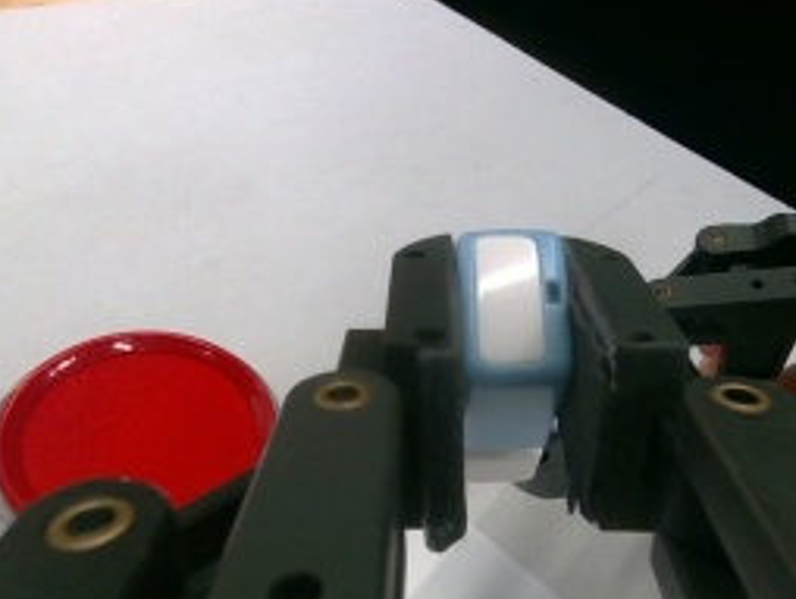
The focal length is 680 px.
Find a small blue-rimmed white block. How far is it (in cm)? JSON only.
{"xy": [509, 258], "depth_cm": 10.6}
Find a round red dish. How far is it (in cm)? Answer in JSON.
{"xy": [145, 409], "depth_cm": 20.1}
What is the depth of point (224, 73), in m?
0.361
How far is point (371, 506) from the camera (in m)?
0.062
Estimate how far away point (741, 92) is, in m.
0.620
